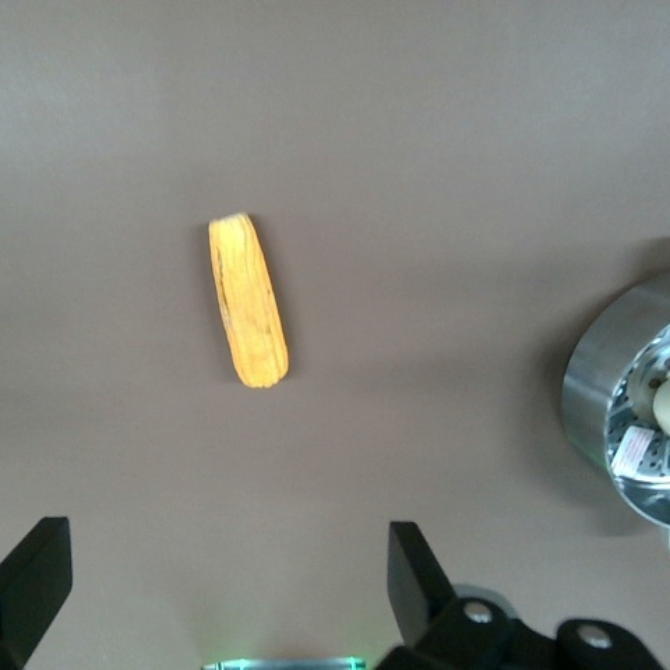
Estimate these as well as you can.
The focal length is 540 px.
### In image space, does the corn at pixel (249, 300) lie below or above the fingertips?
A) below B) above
B)

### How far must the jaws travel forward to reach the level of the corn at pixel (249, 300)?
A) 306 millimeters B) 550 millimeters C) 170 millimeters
A)

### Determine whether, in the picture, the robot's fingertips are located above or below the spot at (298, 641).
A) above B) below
A)

